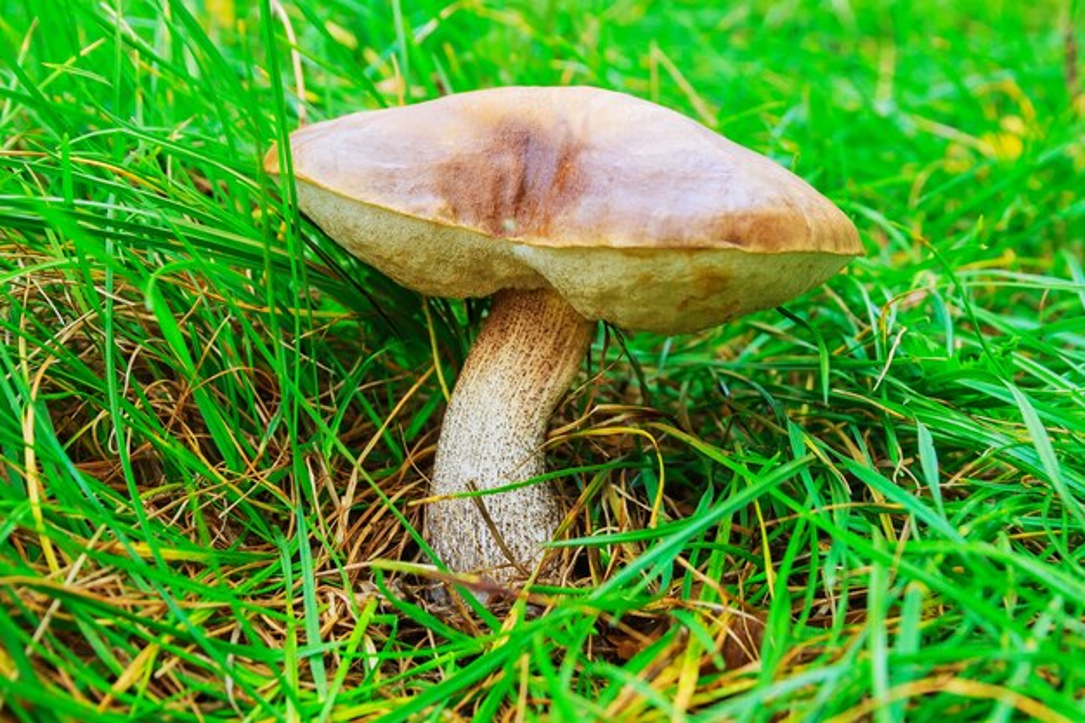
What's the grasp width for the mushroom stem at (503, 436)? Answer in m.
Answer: Something like 0.021 metres.
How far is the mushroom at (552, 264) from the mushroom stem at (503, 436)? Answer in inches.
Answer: I'd say 1.8 inches.
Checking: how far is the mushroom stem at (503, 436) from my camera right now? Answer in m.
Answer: Its depth is about 0.247 metres.
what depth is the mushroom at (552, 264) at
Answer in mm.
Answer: Roughly 216 millimetres from the viewpoint.
